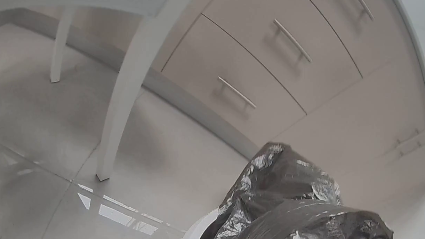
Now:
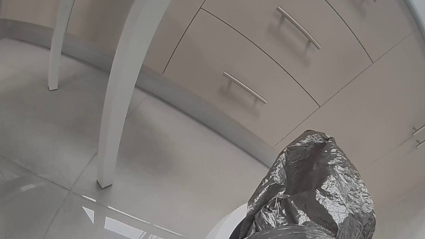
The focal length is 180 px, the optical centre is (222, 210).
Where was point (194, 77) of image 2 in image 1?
[191, 78]
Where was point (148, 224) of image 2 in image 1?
[140, 214]
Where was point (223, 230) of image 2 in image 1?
[200, 225]
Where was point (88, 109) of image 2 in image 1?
[88, 103]
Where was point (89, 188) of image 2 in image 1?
[88, 180]
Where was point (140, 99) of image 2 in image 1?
[138, 94]
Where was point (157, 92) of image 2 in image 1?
[154, 88]
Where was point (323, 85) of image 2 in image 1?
[311, 95]
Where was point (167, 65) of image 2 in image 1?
[166, 65]
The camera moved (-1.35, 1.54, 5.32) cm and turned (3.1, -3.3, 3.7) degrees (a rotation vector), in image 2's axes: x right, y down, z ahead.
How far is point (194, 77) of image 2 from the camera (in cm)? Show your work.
In image 1: (191, 78)
Lens distortion: too large to triangulate
Estimated depth ≈ 46.2 cm
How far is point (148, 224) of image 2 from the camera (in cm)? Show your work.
In image 1: (140, 214)
Lens distortion: too large to triangulate
Estimated depth ≈ 36.3 cm
